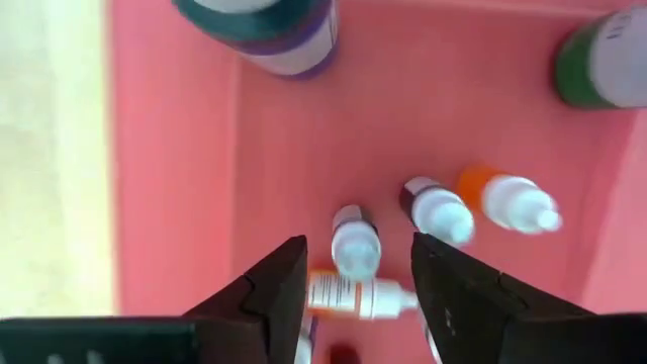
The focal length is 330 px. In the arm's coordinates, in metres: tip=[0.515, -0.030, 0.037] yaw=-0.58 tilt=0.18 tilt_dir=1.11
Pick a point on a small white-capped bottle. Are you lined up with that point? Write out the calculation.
Small white-capped bottle: pixel (356, 243)
Spot straight below the gripper: (354, 234)
Offset right in the image ~ -0.001 m
Offset up in the image ~ -0.003 m
Image right, in the arm's axes = (cos(yaw), sin(yaw)) = (cos(-0.58), sin(-0.58)) = (0.836, -0.548)
Image up, in the arm's axes = (-sin(yaw), cos(yaw)) = (0.548, 0.836)
Move = offset right * image right + offset up * image up = -0.001 * (0.836, -0.548) + (-0.003) * (0.548, 0.836) = (-0.002, -0.002) m
Target = tip + move = (0.515, -0.030) + (-0.002, -0.002) = (0.513, -0.032) m
Length of the move = sqrt((-0.002)**2 + (-0.002)**2) = 0.003 m
Lined up (within 0.02 m)? 0.003 < 0.02, so yes
